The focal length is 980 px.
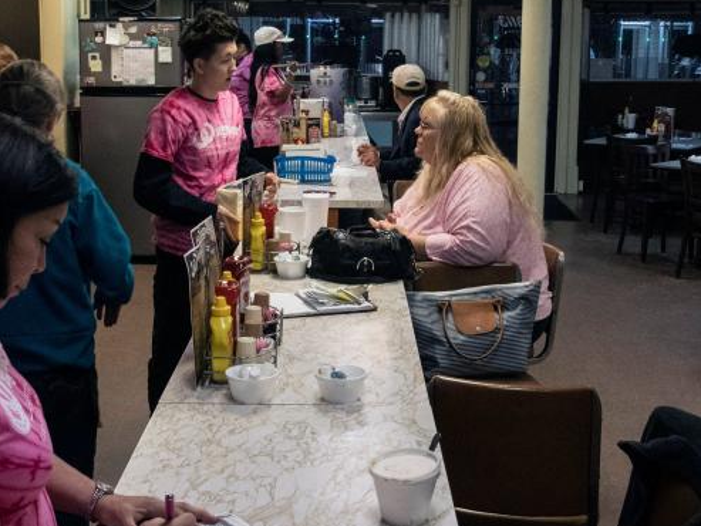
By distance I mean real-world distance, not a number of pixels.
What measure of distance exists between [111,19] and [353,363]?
5.95 meters

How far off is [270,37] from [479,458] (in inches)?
233

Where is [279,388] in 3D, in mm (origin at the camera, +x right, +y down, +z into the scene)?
(-172, 302, 2396)

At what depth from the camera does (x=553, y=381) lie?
5220mm

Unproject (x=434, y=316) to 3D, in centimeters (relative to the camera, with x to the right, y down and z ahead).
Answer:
(26, 16, 301)

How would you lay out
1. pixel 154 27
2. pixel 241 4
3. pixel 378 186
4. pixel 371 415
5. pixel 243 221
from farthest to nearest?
pixel 241 4 → pixel 154 27 → pixel 378 186 → pixel 243 221 → pixel 371 415

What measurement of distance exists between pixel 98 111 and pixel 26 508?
6.52 meters

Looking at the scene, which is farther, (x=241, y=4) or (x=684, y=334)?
(x=241, y=4)

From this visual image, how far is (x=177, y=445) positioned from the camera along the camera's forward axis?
6.81ft

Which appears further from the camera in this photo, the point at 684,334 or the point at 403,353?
the point at 684,334

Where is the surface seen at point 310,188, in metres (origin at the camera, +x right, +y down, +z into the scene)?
(-0.20, -0.38, 4.91)

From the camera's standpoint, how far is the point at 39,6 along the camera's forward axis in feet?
25.5

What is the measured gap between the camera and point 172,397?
7.66 feet

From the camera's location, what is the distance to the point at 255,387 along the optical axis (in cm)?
228

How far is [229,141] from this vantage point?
398 centimetres

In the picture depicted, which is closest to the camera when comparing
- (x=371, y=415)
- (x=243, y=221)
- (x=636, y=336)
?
(x=371, y=415)

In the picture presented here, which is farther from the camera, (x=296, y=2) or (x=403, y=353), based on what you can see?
(x=296, y=2)

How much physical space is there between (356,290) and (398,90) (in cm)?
382

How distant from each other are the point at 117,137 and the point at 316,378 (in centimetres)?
575

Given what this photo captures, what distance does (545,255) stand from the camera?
399cm

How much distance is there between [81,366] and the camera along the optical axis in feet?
8.99

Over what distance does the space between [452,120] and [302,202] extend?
0.72 metres

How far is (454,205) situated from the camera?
3856 mm
